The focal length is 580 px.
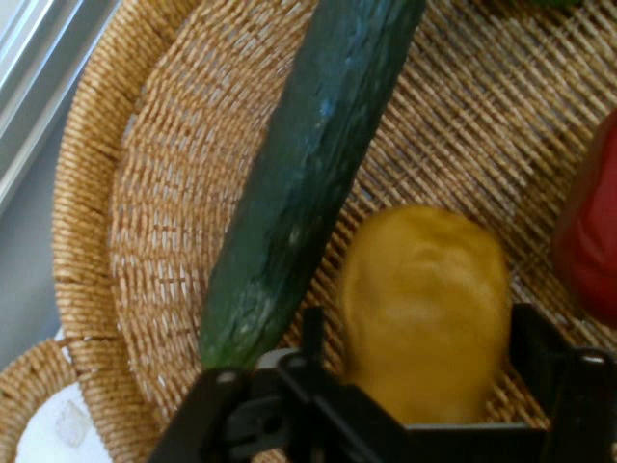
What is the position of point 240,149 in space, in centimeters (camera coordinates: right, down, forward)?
(-3.0, -3.6, 25.5)

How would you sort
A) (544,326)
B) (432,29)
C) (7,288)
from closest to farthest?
(544,326)
(432,29)
(7,288)

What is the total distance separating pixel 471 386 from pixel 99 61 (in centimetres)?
19.9

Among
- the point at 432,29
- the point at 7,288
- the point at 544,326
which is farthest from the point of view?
the point at 7,288

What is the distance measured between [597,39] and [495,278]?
11.1 centimetres

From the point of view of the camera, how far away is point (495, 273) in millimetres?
176

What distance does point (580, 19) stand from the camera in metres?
0.222

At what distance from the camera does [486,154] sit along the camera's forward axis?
22.9 cm

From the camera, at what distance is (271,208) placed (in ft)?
0.686

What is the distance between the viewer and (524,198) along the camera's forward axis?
22.4cm

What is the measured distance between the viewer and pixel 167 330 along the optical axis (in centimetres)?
25.1

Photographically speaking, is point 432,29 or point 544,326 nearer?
point 544,326

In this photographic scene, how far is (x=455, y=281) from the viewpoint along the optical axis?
17.2 centimetres

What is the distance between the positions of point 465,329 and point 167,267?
13.7 centimetres

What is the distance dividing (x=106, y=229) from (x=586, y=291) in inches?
7.54

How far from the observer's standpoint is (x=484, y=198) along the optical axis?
22.8cm

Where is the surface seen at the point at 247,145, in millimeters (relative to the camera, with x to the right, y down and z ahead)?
(-27, -37, 254)

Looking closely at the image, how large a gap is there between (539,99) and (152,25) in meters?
0.163

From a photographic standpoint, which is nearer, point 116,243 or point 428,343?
point 428,343

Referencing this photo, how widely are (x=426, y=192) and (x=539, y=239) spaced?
46 millimetres

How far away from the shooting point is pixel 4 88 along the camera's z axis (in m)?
0.386

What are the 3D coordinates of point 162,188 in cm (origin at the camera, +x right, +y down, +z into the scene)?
(-6.5, -1.9, 25.8)

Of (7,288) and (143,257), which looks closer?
(143,257)
